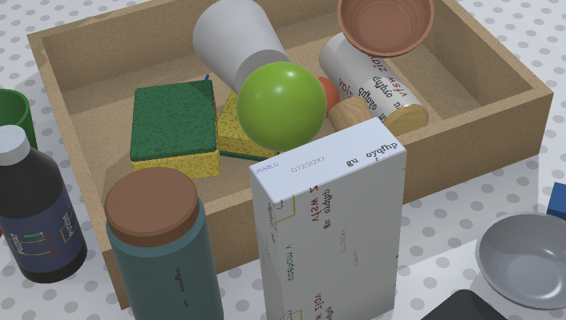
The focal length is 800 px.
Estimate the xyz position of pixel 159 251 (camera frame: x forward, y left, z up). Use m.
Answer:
(0.515, 0.080, -0.059)

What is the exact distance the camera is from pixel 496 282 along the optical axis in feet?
2.07

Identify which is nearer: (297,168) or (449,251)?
(297,168)

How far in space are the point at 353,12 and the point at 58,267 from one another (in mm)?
367

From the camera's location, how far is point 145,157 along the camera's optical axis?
2.165ft

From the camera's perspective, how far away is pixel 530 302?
61.9cm

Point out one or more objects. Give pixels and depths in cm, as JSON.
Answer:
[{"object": "bowl", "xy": [385, 13], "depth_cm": 78.9}, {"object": "bottle", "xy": [32, 207], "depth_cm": 60.1}, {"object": "jar", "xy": [165, 258], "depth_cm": 51.8}]

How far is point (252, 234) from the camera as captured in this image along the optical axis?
2.119 feet

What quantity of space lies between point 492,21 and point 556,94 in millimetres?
134

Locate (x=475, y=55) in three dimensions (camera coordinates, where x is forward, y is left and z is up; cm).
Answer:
(76.6, -18.4, 10.0)

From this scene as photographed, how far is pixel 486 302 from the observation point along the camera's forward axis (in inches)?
24.76

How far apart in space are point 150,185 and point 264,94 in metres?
0.15

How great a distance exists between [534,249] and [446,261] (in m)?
0.07

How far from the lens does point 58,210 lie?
0.62 metres

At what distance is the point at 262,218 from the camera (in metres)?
0.52

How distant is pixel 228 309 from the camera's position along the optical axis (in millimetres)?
637

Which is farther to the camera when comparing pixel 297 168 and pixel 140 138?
pixel 140 138
